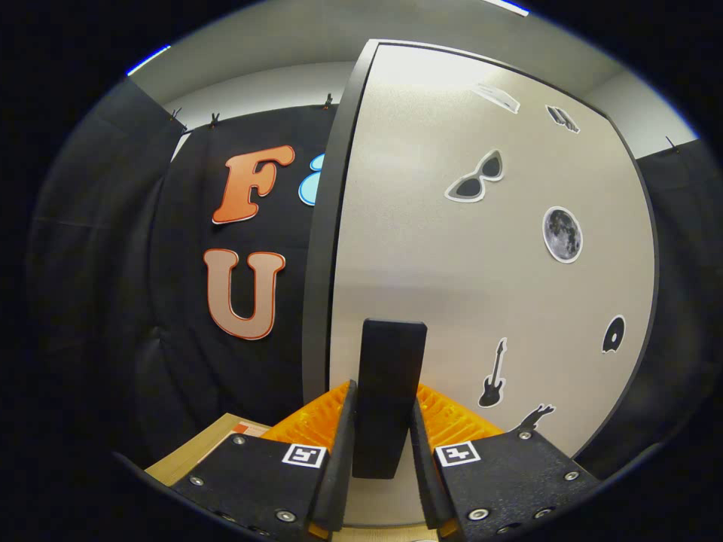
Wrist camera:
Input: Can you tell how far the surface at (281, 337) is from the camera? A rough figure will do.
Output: Maybe 0.66 metres.
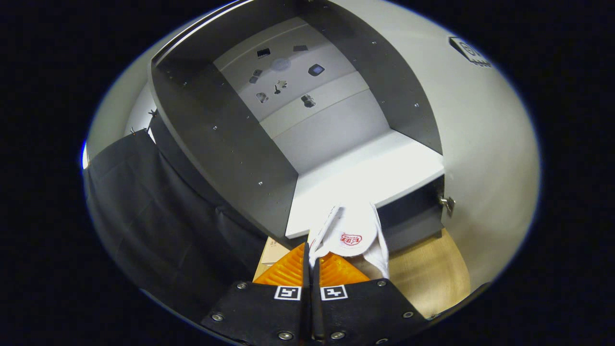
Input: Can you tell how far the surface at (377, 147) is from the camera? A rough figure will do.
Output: Maybe 0.39 metres.
